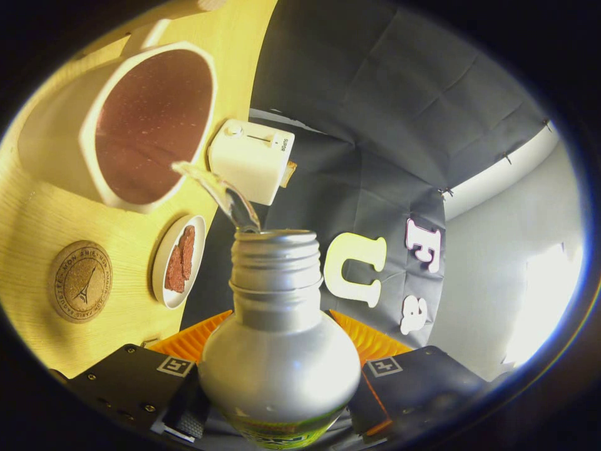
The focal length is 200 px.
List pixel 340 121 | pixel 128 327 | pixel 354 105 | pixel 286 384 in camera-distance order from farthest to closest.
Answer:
1. pixel 340 121
2. pixel 354 105
3. pixel 128 327
4. pixel 286 384

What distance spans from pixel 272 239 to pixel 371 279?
807 mm

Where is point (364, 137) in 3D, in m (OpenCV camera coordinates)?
(0.300, -0.464, 0.836)

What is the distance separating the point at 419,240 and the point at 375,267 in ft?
1.174

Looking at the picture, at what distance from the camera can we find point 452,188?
1.040m

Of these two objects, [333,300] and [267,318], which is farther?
[333,300]

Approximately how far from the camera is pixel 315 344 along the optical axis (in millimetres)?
69

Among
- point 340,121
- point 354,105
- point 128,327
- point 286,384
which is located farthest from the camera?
point 340,121

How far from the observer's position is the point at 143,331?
267mm

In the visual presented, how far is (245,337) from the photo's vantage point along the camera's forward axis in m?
0.070

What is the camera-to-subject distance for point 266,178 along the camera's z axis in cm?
39.6

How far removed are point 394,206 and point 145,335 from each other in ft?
3.534

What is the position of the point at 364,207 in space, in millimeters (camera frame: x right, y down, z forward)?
(273, -92, 850)

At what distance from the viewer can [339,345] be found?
0.073 m

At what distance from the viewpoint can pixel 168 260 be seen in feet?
0.940

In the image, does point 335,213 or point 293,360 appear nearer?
point 293,360

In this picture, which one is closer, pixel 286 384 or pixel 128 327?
pixel 286 384

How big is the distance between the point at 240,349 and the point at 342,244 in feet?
2.365

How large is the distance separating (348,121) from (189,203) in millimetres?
733

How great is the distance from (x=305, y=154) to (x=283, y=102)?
10.92 inches

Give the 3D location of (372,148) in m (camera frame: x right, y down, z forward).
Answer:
(0.356, -0.432, 0.895)

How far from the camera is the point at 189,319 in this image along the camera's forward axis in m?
0.516

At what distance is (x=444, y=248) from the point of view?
3.367 feet
